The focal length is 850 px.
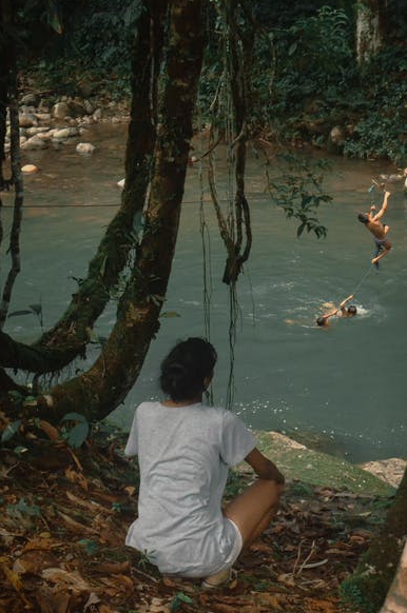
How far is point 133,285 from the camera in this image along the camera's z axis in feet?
14.9

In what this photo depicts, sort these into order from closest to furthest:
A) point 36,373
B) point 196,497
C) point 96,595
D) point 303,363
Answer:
point 96,595 < point 196,497 < point 36,373 < point 303,363

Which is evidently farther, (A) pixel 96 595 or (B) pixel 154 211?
(B) pixel 154 211

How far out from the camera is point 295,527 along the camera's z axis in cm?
433

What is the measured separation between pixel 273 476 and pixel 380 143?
46.3 feet

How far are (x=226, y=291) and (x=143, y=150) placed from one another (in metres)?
5.89

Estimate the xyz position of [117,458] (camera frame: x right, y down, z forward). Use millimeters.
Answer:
(-489, 867, 4854)

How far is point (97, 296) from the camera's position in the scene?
17.1 feet

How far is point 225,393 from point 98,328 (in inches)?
87.2

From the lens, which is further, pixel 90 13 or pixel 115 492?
pixel 90 13

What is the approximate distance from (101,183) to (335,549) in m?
12.1

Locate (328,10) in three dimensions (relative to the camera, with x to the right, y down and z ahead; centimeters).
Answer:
(89, -211, 603)

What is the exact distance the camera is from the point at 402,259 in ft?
38.3

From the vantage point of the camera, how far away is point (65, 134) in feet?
60.5

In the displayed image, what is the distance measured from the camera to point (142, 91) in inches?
198

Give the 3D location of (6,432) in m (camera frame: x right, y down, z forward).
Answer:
(-0.83, 0.53, 3.63)

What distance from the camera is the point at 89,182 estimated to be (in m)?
15.4

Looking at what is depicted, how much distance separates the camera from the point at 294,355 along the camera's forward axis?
9040 millimetres

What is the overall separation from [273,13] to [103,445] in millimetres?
17678

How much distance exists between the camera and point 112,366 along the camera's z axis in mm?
4633

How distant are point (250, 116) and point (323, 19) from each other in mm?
916

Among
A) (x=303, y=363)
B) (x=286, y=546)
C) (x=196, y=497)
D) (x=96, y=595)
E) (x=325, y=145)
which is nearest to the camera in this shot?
(x=96, y=595)

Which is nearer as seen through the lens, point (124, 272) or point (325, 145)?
point (124, 272)
